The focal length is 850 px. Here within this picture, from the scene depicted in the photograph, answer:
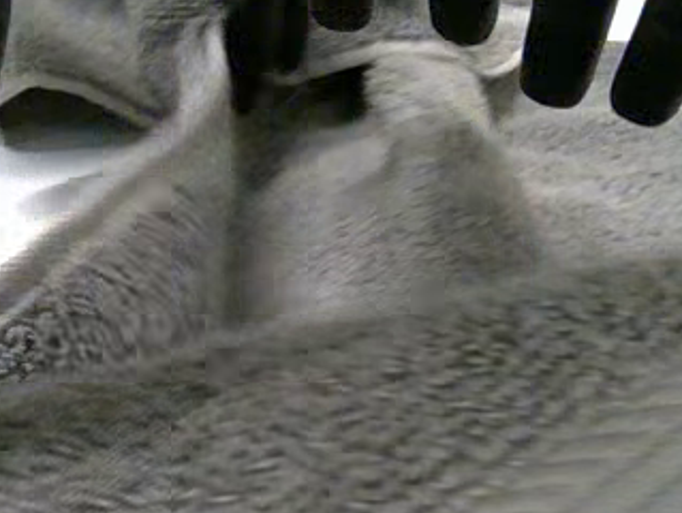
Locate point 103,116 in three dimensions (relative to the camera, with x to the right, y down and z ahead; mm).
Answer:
(-90, -53, 322)

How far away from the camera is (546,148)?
0.276m

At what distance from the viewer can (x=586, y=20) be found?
0.441 feet

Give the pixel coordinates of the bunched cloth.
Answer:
(479, 479)

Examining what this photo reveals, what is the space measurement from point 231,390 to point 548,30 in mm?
77

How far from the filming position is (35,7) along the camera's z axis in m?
0.310

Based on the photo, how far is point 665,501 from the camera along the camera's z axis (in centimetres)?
11.9

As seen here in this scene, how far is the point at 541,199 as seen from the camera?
9.73 inches

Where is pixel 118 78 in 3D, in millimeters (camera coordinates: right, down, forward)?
(-79, -63, 302)

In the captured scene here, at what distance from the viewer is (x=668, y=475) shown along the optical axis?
122 mm

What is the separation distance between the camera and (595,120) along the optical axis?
0.943ft

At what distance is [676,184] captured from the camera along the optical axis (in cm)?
25.3
